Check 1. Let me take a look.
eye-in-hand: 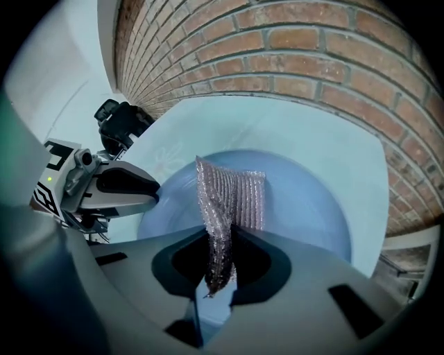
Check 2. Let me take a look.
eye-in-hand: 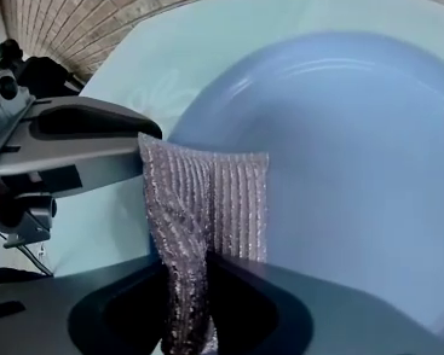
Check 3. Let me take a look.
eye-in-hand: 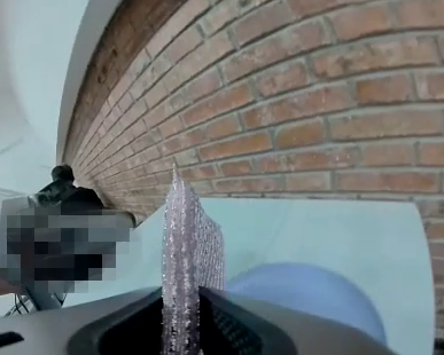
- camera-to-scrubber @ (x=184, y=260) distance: 9.0 cm.
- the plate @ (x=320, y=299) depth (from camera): 19.2 cm.
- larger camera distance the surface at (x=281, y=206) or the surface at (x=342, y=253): The surface at (x=281, y=206).
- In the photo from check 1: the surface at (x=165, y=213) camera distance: 13.8 cm.
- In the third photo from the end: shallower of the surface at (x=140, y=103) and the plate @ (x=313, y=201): The plate @ (x=313, y=201).
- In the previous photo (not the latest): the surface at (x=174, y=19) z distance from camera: 31.6 cm.
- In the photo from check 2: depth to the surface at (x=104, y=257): 16.0 cm.
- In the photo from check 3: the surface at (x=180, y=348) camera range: 6.0 cm.
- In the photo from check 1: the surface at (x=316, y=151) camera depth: 12.9 cm.
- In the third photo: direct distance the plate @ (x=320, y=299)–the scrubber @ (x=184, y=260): 21.9 cm.
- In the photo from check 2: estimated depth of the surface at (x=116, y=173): 9.9 cm.
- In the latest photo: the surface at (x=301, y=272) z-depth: 22.5 cm.
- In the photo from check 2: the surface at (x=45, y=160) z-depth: 6.9 cm.
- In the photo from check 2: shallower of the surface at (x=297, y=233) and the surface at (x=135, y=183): The surface at (x=297, y=233).
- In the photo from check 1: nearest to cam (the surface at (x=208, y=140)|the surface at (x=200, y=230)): The surface at (x=200, y=230).
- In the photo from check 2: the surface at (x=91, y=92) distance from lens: 34.6 cm.
